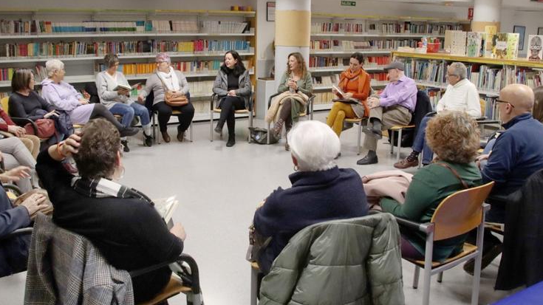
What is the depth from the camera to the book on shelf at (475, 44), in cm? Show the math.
Opposite edges: (475, 32), (475, 57)
Actual size across the view: about 33.1 cm
Size in the image = 57 - 32 = 25 px
Focal length: about 510 px
Depth = focal length * actual size / size in the image = 510 * 33.1 / 25 = 675.2 cm
